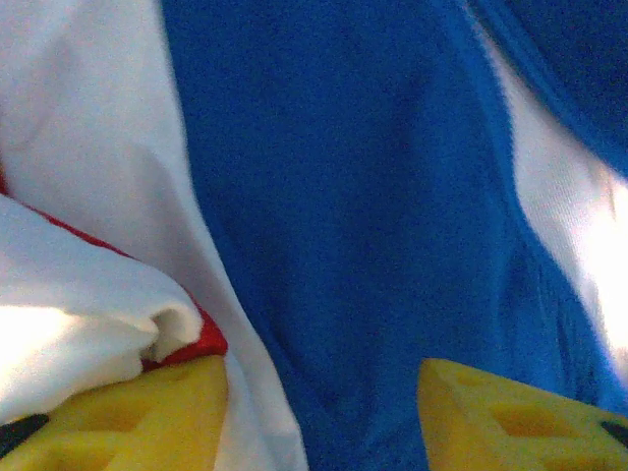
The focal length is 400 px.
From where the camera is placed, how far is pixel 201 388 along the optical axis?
78 millimetres

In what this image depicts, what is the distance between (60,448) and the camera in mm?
59

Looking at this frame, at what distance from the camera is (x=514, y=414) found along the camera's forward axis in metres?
0.071

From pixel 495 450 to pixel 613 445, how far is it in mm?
18

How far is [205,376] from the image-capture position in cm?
8.0

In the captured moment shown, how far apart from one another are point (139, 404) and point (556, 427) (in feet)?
0.235

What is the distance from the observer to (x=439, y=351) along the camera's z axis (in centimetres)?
13.9

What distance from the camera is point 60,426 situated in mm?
63

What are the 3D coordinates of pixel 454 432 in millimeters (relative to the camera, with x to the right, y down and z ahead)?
(25, 35, 70)

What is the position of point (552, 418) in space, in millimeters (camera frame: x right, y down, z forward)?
(40, 31, 66)

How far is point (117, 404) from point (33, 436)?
14 millimetres

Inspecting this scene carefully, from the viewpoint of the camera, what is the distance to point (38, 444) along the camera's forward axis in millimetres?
58

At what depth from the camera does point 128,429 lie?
7.1cm

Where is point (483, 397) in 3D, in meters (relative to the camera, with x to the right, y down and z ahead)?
(0.031, 0.029, 0.071)

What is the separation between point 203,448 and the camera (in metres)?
0.079
